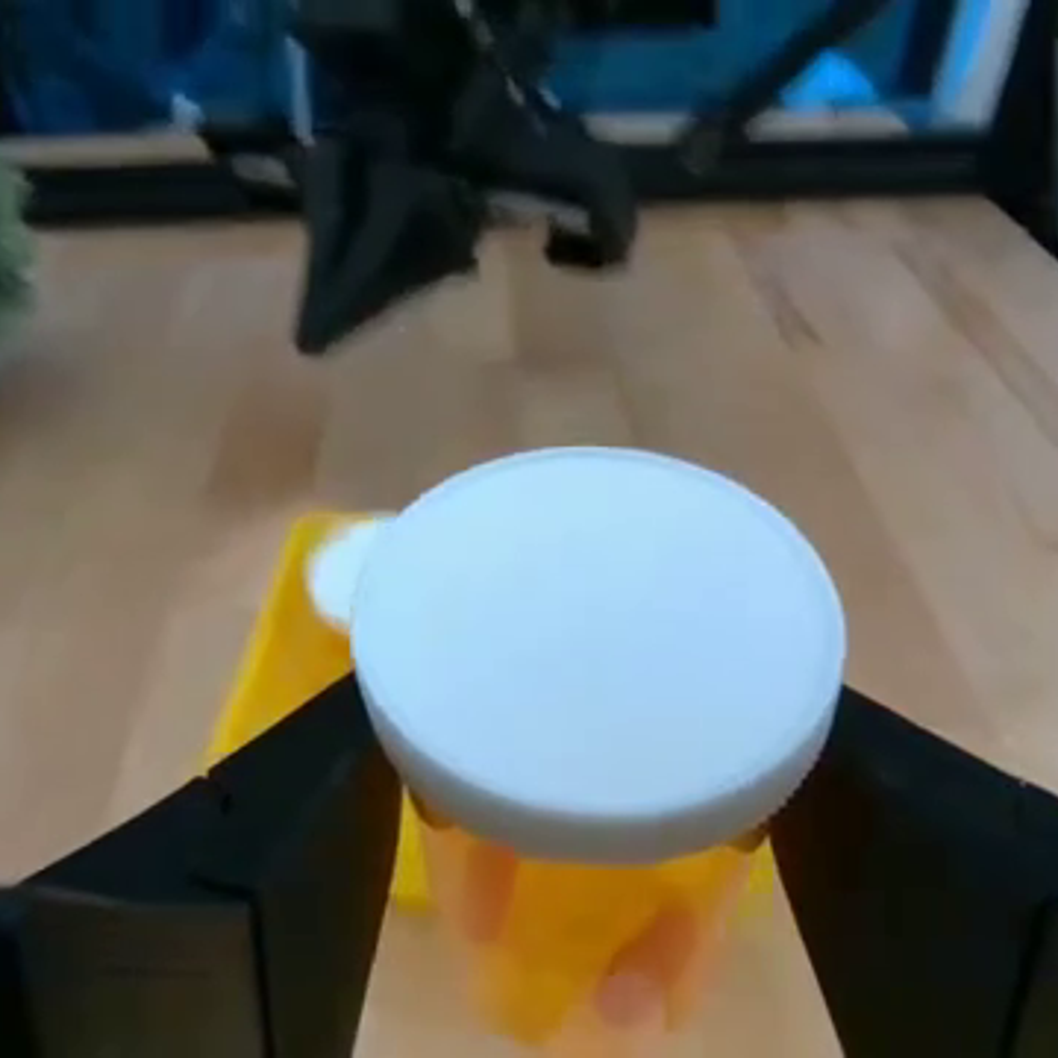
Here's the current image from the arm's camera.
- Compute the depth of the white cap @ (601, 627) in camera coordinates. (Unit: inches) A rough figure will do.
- 3 inches.
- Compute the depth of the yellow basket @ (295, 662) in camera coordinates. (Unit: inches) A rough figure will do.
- 10 inches.
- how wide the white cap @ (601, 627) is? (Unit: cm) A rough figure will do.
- 4 centimetres.
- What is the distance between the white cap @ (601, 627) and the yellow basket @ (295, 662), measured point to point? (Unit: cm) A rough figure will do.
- 19 centimetres.
